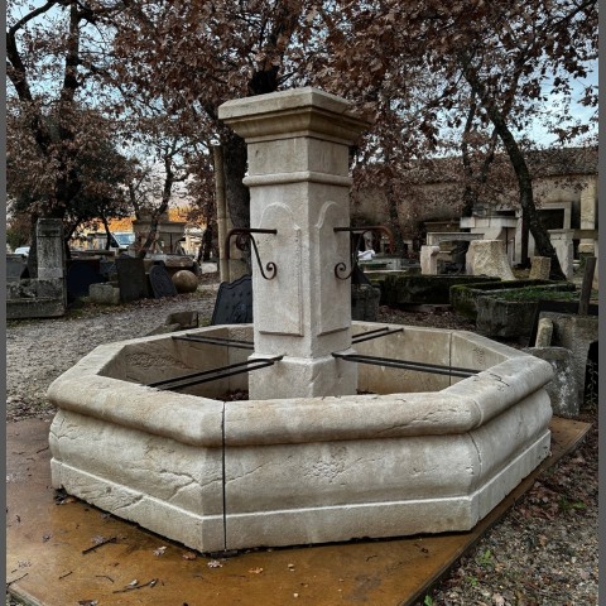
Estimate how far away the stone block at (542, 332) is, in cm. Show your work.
Endpoints: (547, 318), (542, 347)
Actual span ~ 27.1 cm
Span in the image = sqrt((547 - 542)**2 + (347 - 318)**2) = 29 px
Focal length ~ 600 px
Distance = focal length * actual span / span in the image = 600 * 27.1 / 29 = 560.7 cm
